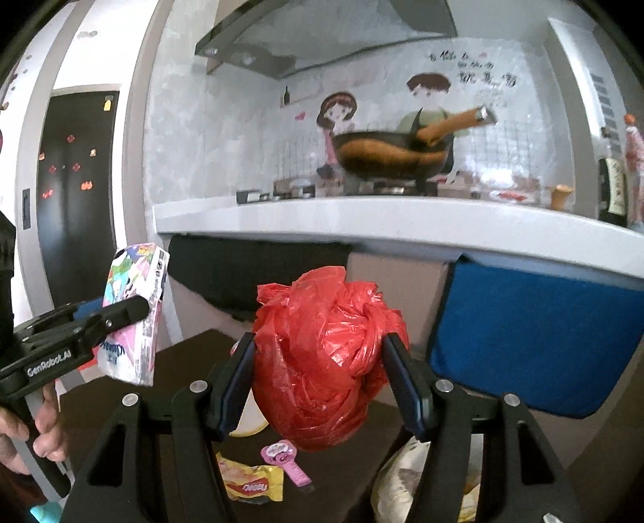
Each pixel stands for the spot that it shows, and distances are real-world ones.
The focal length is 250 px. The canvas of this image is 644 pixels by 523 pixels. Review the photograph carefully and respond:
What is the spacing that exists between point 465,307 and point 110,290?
381 mm

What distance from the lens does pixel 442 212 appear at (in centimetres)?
25.9

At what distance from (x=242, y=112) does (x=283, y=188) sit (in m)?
0.472

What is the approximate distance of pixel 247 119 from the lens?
1041 mm

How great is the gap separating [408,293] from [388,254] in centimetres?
6.2

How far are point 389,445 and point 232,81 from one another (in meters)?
1.461

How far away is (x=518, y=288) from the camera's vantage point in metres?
0.238

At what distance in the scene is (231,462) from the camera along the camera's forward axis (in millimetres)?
266

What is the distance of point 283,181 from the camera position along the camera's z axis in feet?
3.735

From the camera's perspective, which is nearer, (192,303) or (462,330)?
(462,330)

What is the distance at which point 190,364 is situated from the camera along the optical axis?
0.510m

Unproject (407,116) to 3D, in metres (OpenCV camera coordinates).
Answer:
(0.319, -0.578, 0.738)

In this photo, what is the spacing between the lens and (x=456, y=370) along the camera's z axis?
1.003ft

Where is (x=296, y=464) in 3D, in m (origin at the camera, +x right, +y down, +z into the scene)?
(-0.034, 0.268, 0.271)

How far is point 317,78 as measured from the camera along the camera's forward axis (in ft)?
2.880

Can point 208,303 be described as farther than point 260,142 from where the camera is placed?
No

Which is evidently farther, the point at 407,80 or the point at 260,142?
the point at 260,142

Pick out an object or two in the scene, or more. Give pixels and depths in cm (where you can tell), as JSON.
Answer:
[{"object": "small pink tag", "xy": [285, 454], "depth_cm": 28.7}, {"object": "dark tabletop", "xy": [176, 381], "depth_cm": 44.2}, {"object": "cartoon wall sticker", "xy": [426, 100], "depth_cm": 67.5}, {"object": "blue panel", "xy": [535, 342]}, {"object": "crumpled red plastic bag", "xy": [322, 362], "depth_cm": 9.5}, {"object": "yellow snack wrapper", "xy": [253, 483]}]
